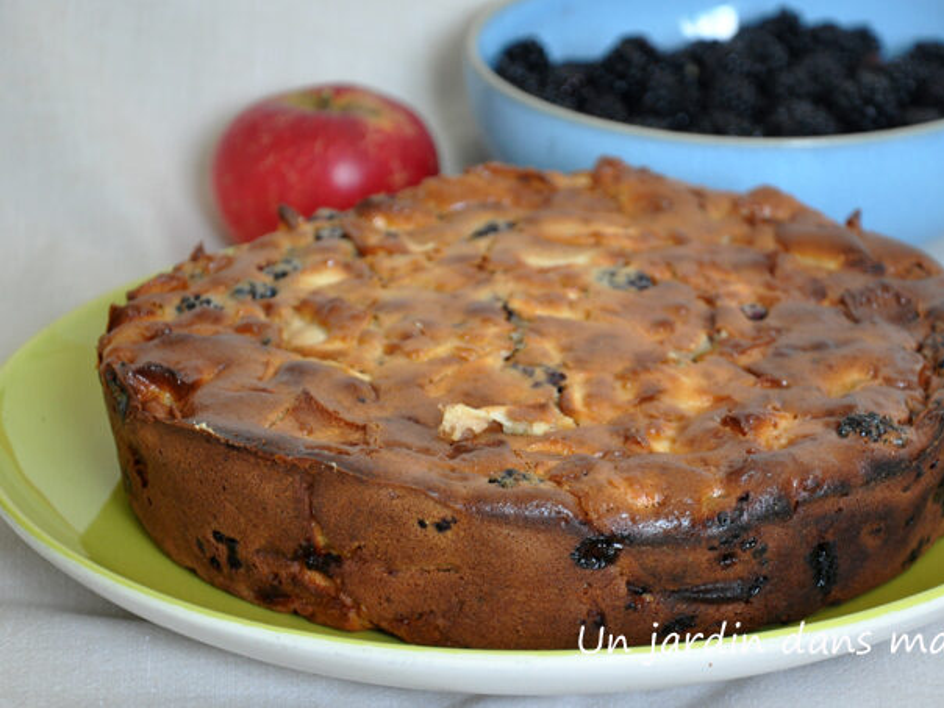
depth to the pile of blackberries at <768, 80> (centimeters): 68.9
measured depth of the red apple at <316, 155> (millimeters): 688
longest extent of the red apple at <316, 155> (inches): 2.9
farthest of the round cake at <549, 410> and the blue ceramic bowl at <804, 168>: blue ceramic bowl
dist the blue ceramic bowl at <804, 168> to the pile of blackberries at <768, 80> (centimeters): 6.4
